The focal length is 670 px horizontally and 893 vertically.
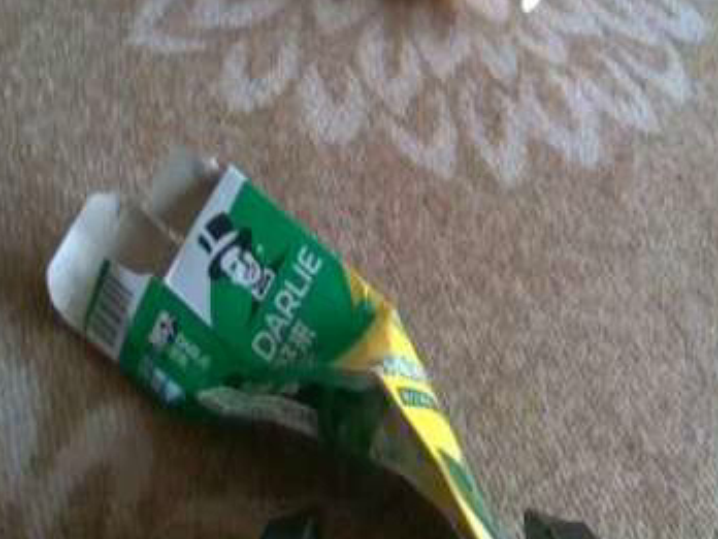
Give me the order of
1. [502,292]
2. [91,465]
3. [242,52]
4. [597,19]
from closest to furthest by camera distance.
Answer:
[91,465], [502,292], [242,52], [597,19]

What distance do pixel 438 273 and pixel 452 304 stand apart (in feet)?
0.04

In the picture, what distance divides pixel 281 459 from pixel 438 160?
0.14m

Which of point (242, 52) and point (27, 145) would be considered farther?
point (242, 52)

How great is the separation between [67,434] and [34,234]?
2.96 inches

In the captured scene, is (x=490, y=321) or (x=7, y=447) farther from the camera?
(x=490, y=321)

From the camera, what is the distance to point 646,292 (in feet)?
0.96

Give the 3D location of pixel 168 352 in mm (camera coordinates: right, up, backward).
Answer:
(-67, -22, -237)

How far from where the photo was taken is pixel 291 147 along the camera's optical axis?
319 millimetres

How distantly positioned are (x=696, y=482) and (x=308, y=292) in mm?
158

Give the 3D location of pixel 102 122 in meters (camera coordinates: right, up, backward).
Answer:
(-0.118, 0.051, -0.318)

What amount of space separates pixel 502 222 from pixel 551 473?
9.7cm

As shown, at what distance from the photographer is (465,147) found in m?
0.33

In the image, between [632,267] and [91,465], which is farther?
[632,267]

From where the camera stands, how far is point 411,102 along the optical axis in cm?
33.9

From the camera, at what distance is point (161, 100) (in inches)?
12.92

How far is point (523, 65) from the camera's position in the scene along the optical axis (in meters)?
0.36

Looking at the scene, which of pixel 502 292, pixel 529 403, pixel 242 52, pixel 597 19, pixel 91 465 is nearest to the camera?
pixel 91 465

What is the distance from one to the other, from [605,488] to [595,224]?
0.10 metres

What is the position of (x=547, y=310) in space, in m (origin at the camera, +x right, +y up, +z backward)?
(0.082, -0.013, -0.286)

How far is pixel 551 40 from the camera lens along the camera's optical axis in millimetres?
376

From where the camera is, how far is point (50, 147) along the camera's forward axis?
1.009 ft

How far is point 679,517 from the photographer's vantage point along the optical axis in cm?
24.0
